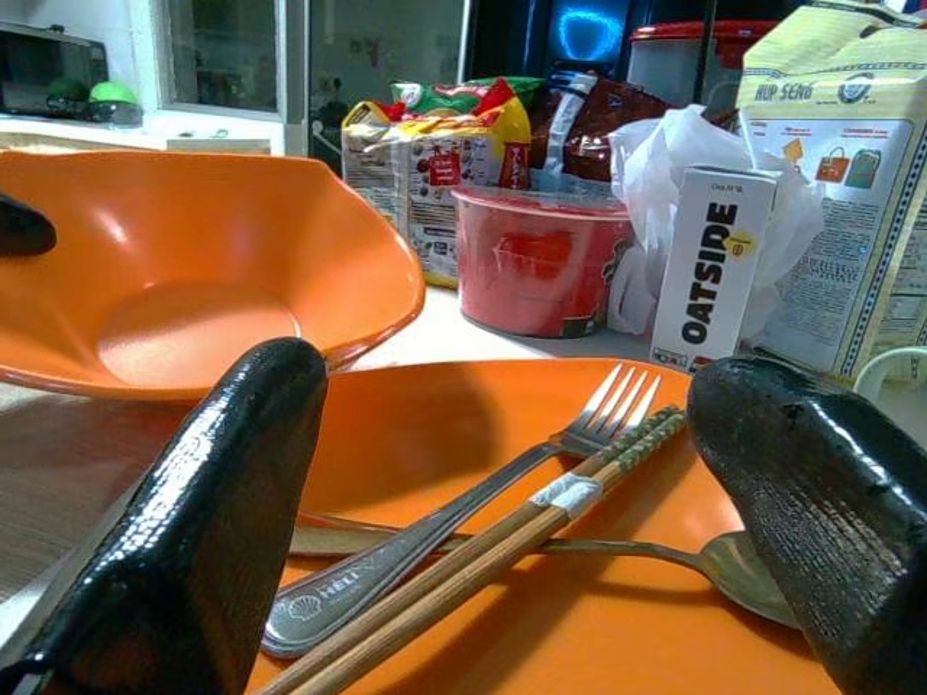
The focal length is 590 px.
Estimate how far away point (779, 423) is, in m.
0.077
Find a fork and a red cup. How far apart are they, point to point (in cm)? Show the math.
Fork: pixel (320, 604), depth ~ 13.8 cm
Red cup: pixel (539, 254), depth ~ 35.7 cm
Gap across the image ~ 14.1 cm
Depth gap = 35.7 - 13.8 = 21.9 cm
Total distance = sqrt(gap across the image**2 + depth gap**2) = sqrt(14.1**2 + 21.9**2) = 26.0 cm
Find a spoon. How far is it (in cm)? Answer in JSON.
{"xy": [729, 563], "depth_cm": 16.5}
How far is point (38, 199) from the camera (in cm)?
26.9
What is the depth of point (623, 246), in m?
0.367
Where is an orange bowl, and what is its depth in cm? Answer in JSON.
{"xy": [189, 259], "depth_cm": 31.2}
